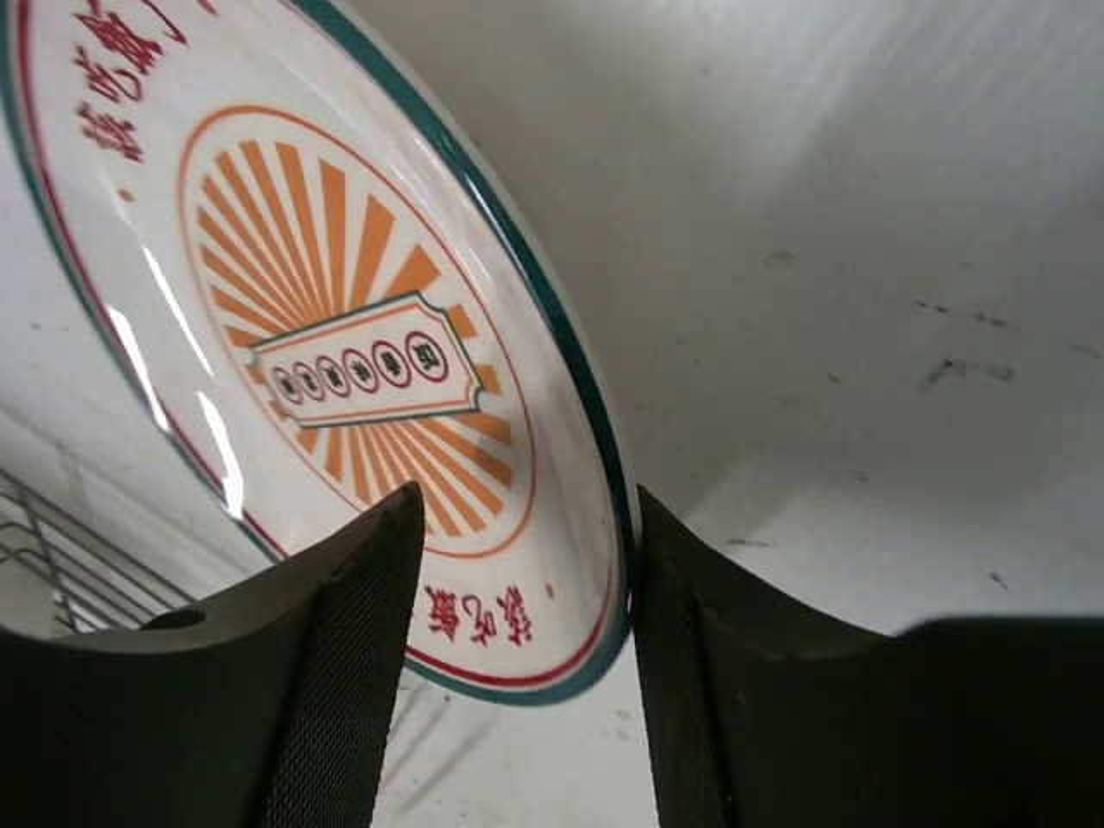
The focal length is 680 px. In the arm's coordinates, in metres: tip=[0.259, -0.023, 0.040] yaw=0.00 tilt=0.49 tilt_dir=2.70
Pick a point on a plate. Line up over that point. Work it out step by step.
Plate: at (319, 292)
Spot straight below the gripper: (537, 480)
Offset right in the picture: about -0.063 m
Offset up in the picture: about 0.029 m
Picture right, in the arm's axes = (cos(yaw), sin(yaw)) = (cos(0.00), sin(0.00)) = (1.000, 0.000)
Picture up, in the arm's axes = (-sin(yaw), cos(yaw)) = (0.000, 1.000)
Move = offset right * picture right + offset up * picture up = -0.063 * (1.000, 0.000) + 0.029 * (0.000, 1.000) = (-0.063, 0.029) m
New position = tip + move = (0.259, -0.023) + (-0.063, 0.029) = (0.196, 0.006) m
Distance to move = sqrt((-0.063)^2 + 0.029^2) = 0.069 m
Already lined up (within 0.02 m)? 0.069 >= 0.02, so no
